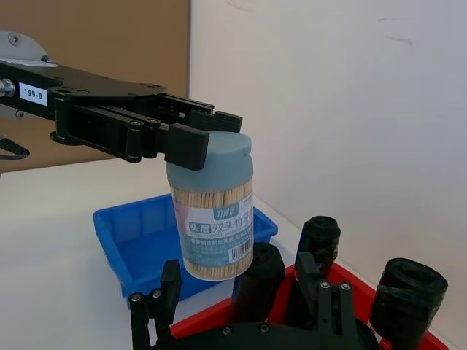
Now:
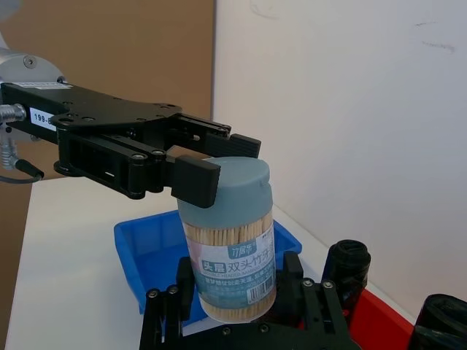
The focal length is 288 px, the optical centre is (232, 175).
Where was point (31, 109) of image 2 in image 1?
[21, 84]
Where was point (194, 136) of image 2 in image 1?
[180, 114]
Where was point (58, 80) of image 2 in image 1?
[42, 59]
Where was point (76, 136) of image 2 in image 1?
[77, 107]
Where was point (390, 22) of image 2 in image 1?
[357, 17]
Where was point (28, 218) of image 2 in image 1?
out of view
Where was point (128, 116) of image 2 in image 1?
[121, 92]
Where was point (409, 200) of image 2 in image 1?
[375, 181]
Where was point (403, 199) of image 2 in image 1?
[369, 181]
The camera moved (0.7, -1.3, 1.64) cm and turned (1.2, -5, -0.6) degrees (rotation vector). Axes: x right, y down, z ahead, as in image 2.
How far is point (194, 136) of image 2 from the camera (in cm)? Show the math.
In image 1: (180, 114)
Lens distortion: small
Corrected for the turn = (180, 114) rotated by (-1.2, 5, 0.6) degrees = (206, 121)
Disparity in y = 121 - 136 = -15 px
Pixels from centre = 121 - 175 = -54 px
Depth = (focal length × move down - pixels from centre × move ahead) / disparity = (288 × (-1.3) - (-54) × 1.64) / (-15) = (-374.4 - (-88.56)) / (-15) = -285.84 / (-15) = 19.1 cm
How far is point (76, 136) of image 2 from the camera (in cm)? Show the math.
In image 1: (77, 107)
Lens distortion: small
Corrected for the turn = (77, 107) rotated by (-1.2, 5, 0.6) degrees = (109, 115)
Disparity in x = 109 - 76 = 33 px
Pixels from centre = 109 - 232 = -123 px
Depth = (focal length × move right - pixels from centre × move ahead) / disparity = (288 × 0.7 - (-123) × 1.64) / 33 = (201.6 - (-201.72)) / 33 = 403.32 / 33 = 12.2 cm
